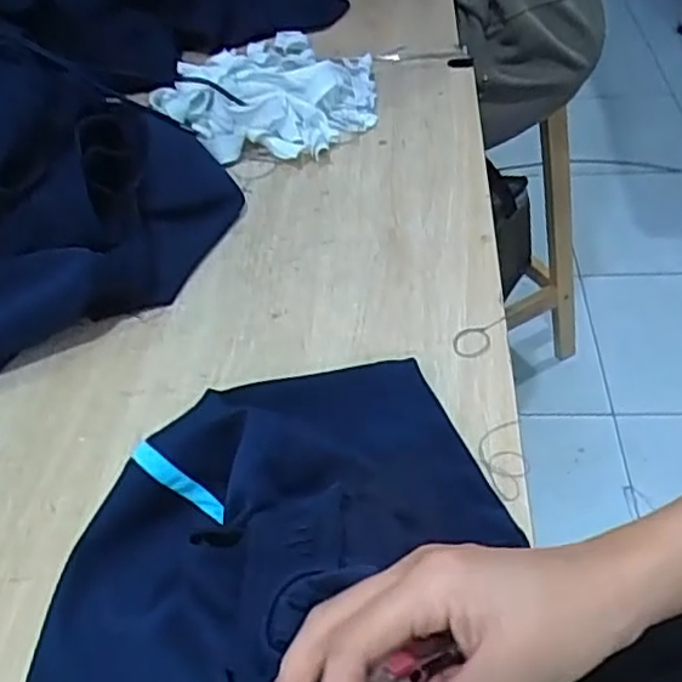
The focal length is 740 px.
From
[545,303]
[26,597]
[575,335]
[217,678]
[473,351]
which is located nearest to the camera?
[217,678]

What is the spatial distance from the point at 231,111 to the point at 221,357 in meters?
0.27

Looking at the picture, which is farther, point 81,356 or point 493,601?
point 81,356

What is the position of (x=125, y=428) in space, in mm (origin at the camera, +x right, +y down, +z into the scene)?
(-136, 56, 469)

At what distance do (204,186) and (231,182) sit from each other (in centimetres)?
2.3

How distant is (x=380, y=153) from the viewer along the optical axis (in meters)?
0.66

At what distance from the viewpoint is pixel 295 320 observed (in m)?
0.53

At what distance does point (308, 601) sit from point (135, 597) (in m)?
0.11

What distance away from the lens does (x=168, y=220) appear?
1.923 feet

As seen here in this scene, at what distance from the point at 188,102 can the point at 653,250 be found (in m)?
1.32

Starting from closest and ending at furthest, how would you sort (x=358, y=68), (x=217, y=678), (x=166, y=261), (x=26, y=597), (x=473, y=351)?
(x=217, y=678)
(x=26, y=597)
(x=473, y=351)
(x=166, y=261)
(x=358, y=68)

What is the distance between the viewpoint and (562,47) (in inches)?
35.07

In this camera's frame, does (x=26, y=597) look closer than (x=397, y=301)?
Yes

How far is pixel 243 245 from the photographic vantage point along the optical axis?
59.3cm

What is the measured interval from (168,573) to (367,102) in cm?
48.6

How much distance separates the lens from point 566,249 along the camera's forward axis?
1.33 m

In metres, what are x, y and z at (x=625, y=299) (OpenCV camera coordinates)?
(0.612, -0.090, 1.586)

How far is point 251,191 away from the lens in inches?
24.88

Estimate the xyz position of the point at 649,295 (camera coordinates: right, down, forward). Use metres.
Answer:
(0.669, -0.099, 1.596)

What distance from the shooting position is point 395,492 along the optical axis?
40.8cm

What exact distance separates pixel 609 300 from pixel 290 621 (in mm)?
1417

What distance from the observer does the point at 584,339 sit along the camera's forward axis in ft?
4.96

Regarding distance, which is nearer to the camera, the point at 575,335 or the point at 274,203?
the point at 274,203
